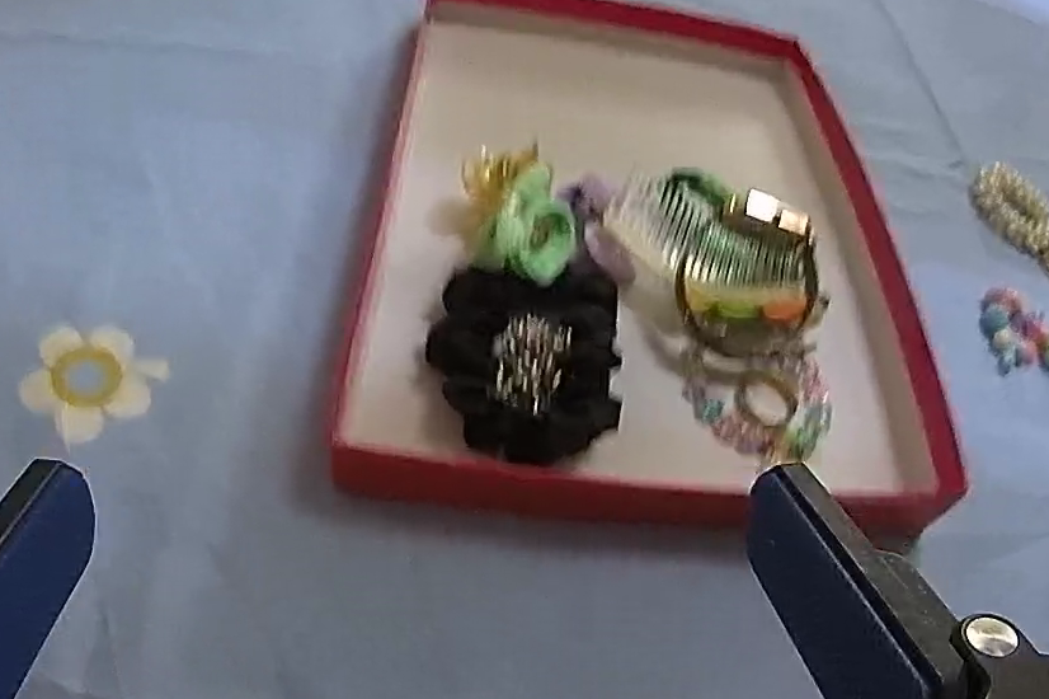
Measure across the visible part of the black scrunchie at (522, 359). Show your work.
Real size ≈ 5.9 cm
Opposite edges: (436, 367), (619, 363)
Size in pixels = √((619 − 436)² + (367 − 363)²) = 183 px
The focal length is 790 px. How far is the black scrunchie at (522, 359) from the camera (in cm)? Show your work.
Distance = focal length × real size ÷ size in pixels = 790 × 5.9 ÷ 183 = 25.5 cm
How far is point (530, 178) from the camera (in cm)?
28.8
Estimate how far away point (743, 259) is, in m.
0.281
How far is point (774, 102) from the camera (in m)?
0.394
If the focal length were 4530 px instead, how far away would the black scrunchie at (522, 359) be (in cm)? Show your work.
Distance = focal length × real size ÷ size in pixels = 4530 × 5.9 ÷ 183 = 146.0 cm
